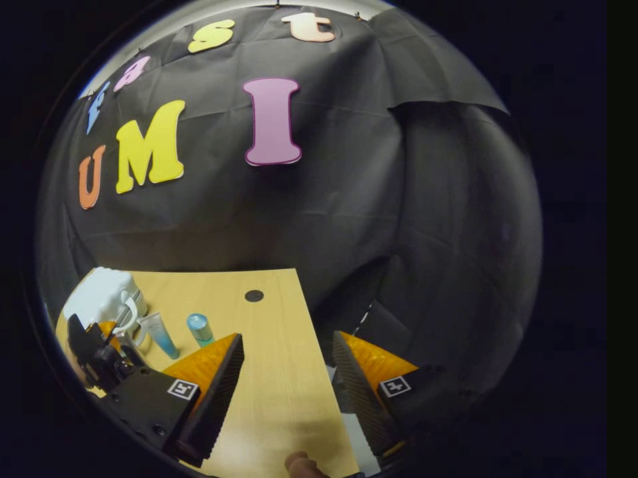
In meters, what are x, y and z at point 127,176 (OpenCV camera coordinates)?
(-0.631, -0.270, 0.500)

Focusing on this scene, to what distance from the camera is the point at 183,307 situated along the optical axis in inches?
20.13

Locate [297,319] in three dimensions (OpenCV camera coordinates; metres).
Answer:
(-0.052, 0.240, 0.538)

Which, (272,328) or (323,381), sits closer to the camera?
(323,381)

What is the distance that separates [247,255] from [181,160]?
1.411 feet

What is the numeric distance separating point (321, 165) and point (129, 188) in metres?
0.663

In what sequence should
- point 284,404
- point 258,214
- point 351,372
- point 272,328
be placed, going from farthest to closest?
1. point 258,214
2. point 272,328
3. point 284,404
4. point 351,372

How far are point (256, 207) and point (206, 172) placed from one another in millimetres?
205

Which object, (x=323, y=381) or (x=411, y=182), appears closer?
(x=323, y=381)

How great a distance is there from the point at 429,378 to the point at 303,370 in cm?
39.9

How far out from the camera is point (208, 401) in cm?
5.5

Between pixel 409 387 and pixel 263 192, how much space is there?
0.663 metres

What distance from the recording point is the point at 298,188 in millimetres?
671

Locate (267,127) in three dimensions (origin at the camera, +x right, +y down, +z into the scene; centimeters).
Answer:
(-13.8, -38.5, 56.7)

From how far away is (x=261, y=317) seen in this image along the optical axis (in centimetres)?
53.0

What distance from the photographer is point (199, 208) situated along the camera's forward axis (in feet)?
1.998

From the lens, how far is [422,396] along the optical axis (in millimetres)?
56

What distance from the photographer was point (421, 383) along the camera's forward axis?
0.066 meters

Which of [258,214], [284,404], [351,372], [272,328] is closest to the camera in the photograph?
[351,372]

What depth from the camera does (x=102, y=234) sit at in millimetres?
517

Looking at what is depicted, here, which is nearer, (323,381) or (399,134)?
(323,381)

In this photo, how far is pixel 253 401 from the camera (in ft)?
0.914

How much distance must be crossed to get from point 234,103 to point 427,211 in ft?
2.342
